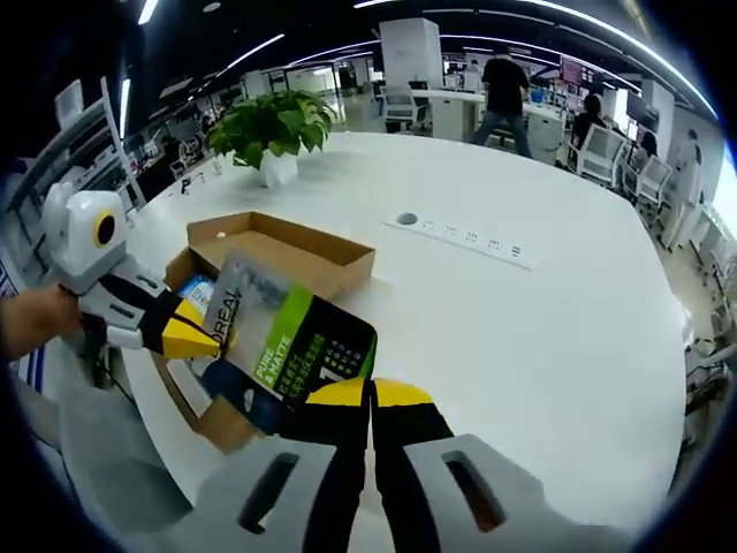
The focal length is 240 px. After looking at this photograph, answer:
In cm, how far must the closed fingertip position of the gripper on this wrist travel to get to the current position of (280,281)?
9.0

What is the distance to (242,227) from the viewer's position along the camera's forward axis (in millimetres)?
445

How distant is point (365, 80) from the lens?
4480 mm

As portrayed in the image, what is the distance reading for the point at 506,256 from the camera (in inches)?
14.13

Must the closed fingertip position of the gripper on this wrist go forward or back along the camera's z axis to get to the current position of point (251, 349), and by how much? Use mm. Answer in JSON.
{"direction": "forward", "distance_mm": 25}

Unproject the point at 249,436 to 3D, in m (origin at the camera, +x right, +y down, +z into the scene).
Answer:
(-0.137, 0.187, 0.205)

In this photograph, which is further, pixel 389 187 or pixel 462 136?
pixel 462 136

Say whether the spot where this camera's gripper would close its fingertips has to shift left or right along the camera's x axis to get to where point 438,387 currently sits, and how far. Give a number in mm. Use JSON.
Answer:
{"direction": "right", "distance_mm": 64}

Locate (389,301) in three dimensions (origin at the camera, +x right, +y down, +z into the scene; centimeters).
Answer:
(2.8, 3.9, 32.8)

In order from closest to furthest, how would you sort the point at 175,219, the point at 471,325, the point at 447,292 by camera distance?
the point at 471,325, the point at 447,292, the point at 175,219

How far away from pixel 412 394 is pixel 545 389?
24.0 centimetres

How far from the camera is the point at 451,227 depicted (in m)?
0.425

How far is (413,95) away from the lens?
250.8 centimetres

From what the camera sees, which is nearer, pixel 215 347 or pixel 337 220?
pixel 215 347

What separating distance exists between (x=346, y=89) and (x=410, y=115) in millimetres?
3356

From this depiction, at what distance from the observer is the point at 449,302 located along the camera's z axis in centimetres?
31.4

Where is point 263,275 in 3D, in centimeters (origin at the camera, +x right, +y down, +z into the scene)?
(-7.4, 0.2, 15.8)

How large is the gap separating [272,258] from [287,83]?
6.709 metres

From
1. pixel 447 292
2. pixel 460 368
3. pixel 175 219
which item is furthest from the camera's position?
pixel 175 219

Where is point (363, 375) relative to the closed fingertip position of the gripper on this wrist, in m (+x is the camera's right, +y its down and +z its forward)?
(-0.015, 0.006, 0.009)

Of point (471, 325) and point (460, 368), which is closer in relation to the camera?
point (460, 368)

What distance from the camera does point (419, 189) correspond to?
53.8cm

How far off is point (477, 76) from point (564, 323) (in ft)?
17.845

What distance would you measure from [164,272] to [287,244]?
0.387 metres

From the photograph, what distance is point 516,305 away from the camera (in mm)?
292

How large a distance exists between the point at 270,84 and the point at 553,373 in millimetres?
7298

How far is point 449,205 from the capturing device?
0.479 m
